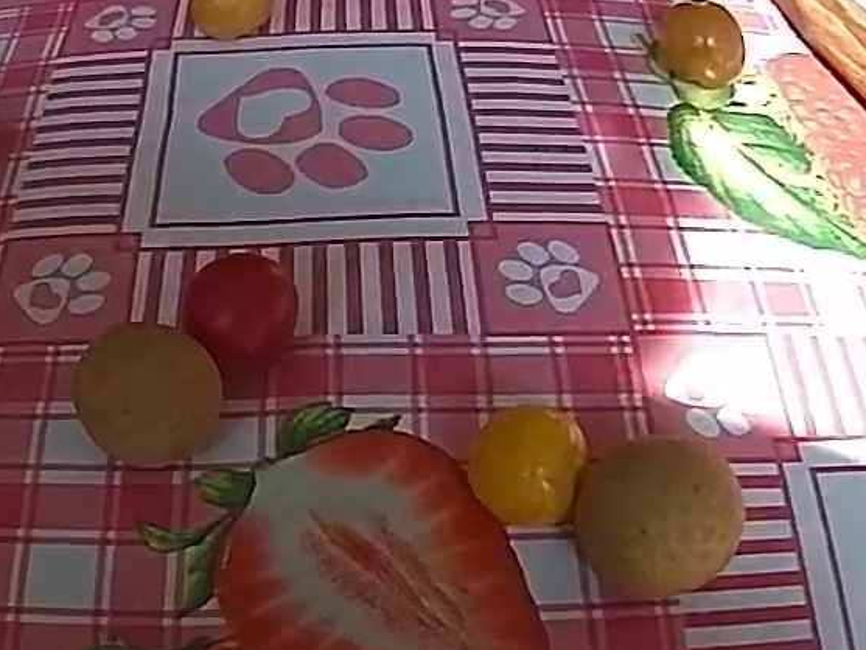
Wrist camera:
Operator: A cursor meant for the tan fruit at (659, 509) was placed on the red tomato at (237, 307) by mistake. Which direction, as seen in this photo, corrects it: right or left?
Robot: Right
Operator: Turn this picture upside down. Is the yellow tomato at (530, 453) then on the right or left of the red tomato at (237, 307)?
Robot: Left
